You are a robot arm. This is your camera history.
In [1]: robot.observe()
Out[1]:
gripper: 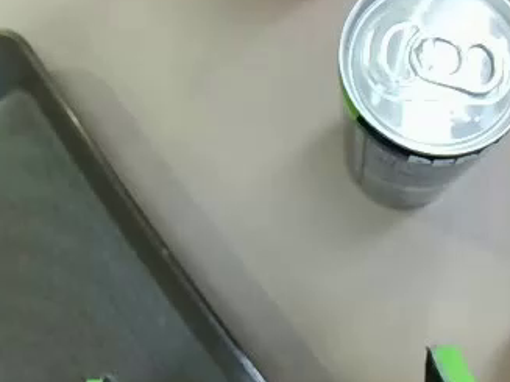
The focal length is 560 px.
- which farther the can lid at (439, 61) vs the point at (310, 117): The point at (310, 117)
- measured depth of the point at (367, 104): 148mm
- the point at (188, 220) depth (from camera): 254mm
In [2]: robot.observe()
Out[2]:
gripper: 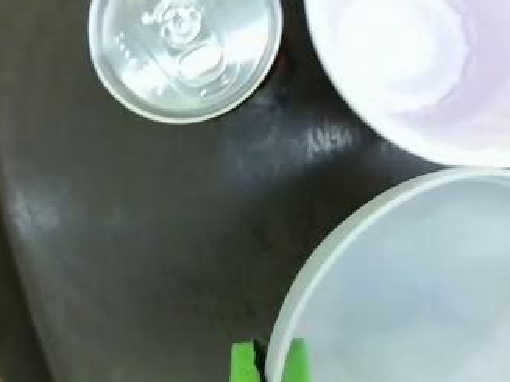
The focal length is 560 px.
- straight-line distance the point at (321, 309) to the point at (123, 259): 139mm
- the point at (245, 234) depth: 266mm
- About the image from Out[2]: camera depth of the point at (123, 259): 271mm
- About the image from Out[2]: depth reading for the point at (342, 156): 257mm
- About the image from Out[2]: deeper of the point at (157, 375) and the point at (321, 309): The point at (157, 375)
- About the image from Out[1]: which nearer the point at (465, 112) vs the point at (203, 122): The point at (465, 112)
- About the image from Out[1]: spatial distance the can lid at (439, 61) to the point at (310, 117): 110mm
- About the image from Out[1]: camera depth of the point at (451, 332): 235mm
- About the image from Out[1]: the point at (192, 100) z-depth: 260mm
